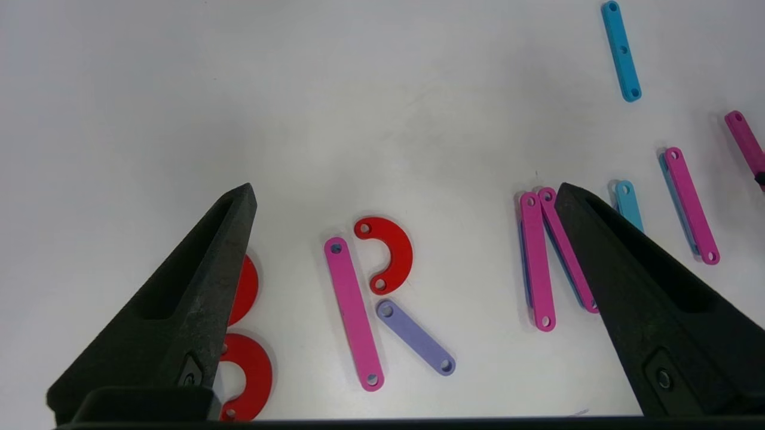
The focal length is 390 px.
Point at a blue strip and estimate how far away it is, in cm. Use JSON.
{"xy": [620, 60], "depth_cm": 41.8}
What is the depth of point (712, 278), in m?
0.405
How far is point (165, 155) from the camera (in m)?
0.321
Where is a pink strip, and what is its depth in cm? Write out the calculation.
Pixel: (336, 246)
Endpoints: (333, 238), (374, 390)
Apparent size = sqrt((374 - 333)**2 + (390 - 238)**2) = 157 px
Actual size ~ 13.1 cm
Depth = focal length * actual size / apparent size = 390 * 13.1 / 157 = 32.5 cm
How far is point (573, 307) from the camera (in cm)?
37.1
